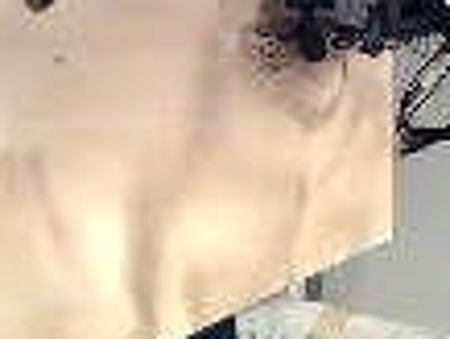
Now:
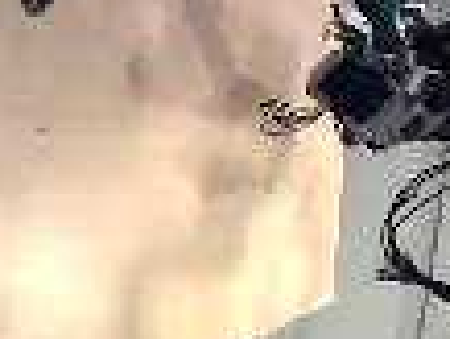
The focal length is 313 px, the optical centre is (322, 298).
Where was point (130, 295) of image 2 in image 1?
[166, 227]
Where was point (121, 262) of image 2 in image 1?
[154, 191]
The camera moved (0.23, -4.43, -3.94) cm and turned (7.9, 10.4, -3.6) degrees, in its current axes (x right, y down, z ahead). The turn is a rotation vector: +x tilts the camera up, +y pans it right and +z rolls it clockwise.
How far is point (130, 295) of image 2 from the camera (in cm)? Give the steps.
Same point in image 1: (166, 227)
Lens distortion: too large to triangulate
Estimated depth ≈ 32.4 cm
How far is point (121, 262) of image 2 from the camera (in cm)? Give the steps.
Same point in image 1: (154, 191)
Lens distortion: too large to triangulate
Estimated depth ≈ 30.7 cm
